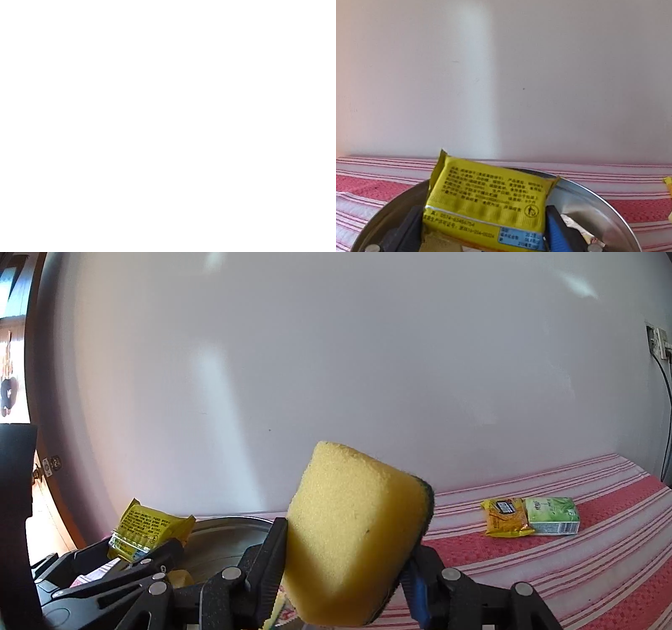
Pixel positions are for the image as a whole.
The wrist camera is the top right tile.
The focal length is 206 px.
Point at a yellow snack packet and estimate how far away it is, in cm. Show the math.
Location: (490, 204)
Endpoints: (427, 195), (545, 222)
Apparent size = √((545 - 427)² + (222 - 195)²) = 121 px
True size ≈ 6.7 cm
Distance from the camera = focal length · true size / apparent size = 206 · 6.7 / 121 = 11.4 cm
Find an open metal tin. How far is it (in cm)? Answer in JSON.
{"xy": [620, 222], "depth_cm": 15.5}
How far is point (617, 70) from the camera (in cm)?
27.4
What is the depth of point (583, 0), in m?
0.227
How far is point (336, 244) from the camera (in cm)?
20.6
